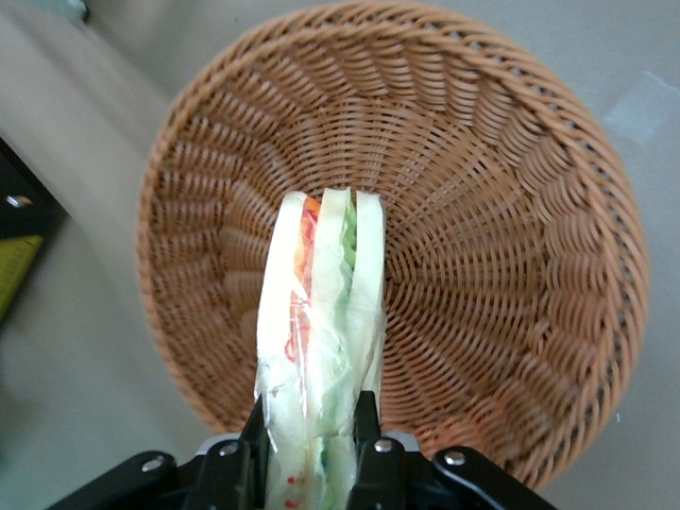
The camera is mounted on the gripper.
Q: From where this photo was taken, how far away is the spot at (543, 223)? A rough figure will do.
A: Looks like 229 mm.
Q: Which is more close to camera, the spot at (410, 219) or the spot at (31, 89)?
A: The spot at (410, 219) sits closer.
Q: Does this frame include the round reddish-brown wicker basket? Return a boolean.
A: true
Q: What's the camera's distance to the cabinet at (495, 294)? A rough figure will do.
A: I don't see any cabinet in this image.
